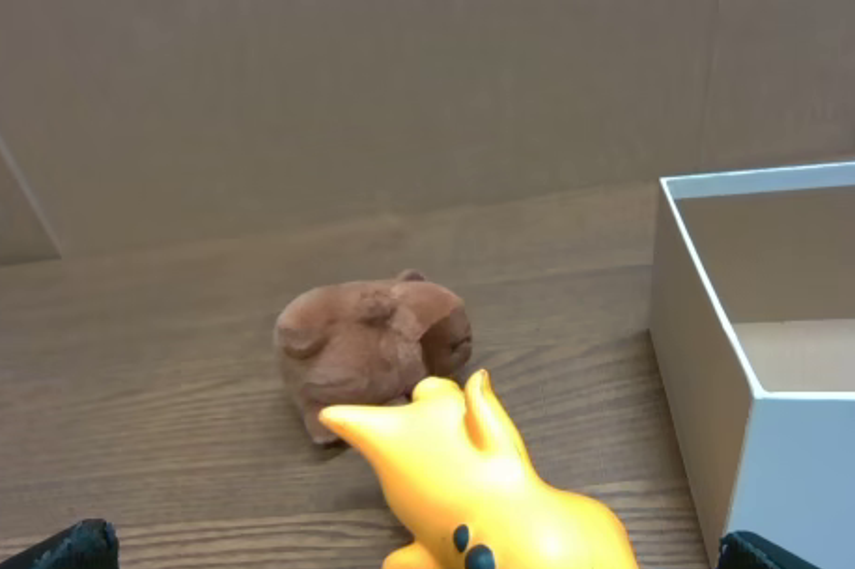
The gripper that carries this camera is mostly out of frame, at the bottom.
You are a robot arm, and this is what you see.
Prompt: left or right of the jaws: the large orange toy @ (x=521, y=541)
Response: Right, judging by the image.

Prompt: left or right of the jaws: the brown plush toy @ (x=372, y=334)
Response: Left, judging by the image.

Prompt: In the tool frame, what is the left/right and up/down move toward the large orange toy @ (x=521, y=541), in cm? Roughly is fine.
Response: Go 3 centimetres right and 8 centimetres down.

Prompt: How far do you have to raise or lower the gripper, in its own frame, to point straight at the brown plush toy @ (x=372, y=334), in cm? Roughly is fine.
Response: Go 7 centimetres down.

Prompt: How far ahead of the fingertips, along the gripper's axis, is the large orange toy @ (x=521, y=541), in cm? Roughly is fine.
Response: 8 centimetres more.

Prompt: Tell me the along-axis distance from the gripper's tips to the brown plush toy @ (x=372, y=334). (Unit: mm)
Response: 223 millimetres ahead.

